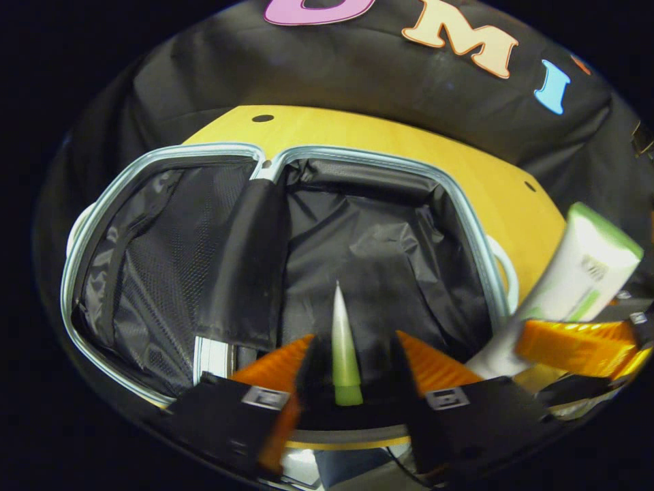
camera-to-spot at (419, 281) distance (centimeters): 21.4
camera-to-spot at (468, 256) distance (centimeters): 18.8
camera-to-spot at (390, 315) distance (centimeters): 18.9
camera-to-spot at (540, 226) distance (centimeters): 35.3
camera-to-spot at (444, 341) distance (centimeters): 17.2
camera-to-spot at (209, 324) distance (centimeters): 11.5
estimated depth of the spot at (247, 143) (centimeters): 23.5
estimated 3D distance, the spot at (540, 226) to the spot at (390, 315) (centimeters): 52.5
